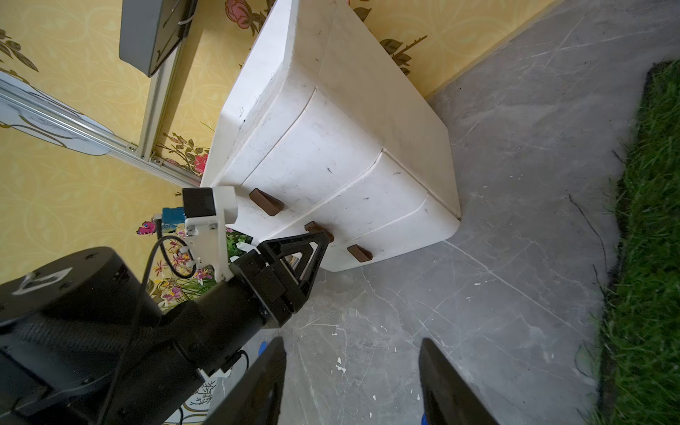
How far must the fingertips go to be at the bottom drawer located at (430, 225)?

21.9 centimetres

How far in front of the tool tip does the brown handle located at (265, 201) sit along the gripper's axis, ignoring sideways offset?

17.7 centimetres

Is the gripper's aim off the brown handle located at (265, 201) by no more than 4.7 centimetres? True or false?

false

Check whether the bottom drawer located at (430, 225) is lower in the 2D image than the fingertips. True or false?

false

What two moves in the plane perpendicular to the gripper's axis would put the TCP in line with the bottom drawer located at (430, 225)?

10.0 centimetres right / 5.1 centimetres down

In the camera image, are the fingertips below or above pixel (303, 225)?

below

